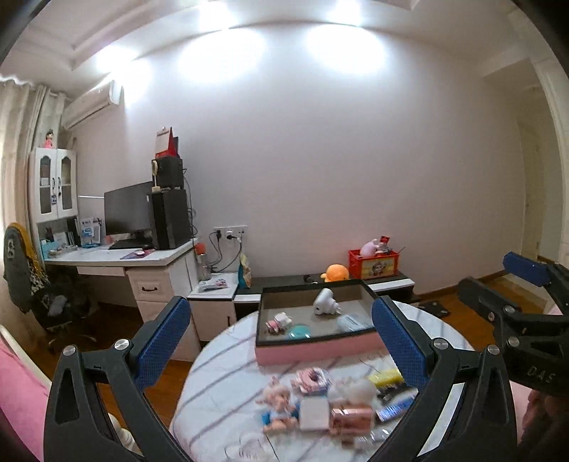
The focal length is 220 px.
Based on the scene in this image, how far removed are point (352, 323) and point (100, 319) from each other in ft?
7.642

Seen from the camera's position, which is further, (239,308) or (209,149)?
(209,149)

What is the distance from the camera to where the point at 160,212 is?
1184 millimetres

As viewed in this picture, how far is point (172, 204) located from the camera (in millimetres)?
1230

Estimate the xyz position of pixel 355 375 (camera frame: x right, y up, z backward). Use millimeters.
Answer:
(131, -241, -302)

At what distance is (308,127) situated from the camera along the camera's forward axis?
4.652ft

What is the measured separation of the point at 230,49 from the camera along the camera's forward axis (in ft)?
4.238

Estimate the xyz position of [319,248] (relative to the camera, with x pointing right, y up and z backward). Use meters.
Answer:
(0.291, -0.104, -1.566)

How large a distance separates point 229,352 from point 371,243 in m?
1.274

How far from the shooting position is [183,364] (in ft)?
3.796

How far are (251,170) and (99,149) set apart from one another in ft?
5.123

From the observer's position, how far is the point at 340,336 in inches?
13.72

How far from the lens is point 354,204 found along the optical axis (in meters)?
1.512

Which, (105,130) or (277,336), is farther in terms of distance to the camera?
(105,130)

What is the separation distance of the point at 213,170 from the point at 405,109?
1.616 metres

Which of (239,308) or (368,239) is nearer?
(239,308)

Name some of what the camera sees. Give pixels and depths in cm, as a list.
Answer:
- desk (117,258): 109.0 cm
- tray (317,350): 35.1 cm
- round table (228,359): 36.6 cm
- low cabinet (388,281): 131.0 cm
- monitor (128,211): 136.2 cm
- teal disc (299,331): 40.8 cm

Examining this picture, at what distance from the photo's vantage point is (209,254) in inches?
61.65
